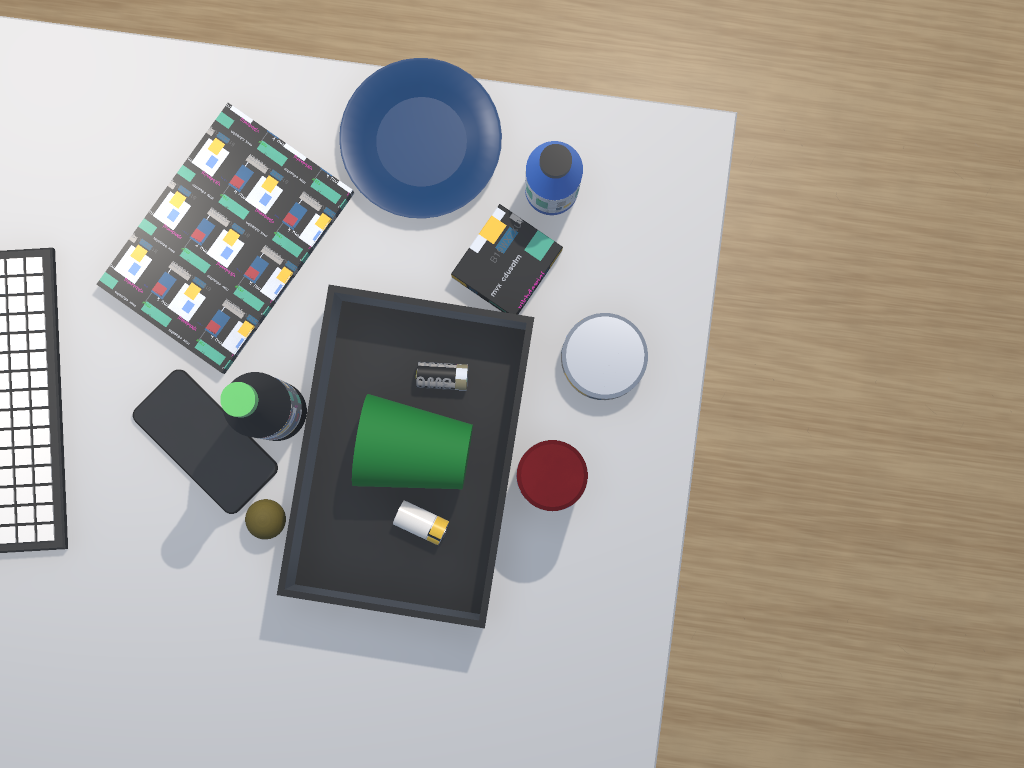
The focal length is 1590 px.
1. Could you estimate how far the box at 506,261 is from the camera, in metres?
1.57
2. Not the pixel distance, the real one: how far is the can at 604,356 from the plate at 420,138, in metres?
0.29
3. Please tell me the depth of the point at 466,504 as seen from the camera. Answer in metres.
1.58
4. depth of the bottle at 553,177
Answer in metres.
1.47
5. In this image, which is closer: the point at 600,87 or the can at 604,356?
can at 604,356
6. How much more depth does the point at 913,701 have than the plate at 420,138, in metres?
0.57
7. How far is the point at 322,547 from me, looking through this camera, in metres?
1.58
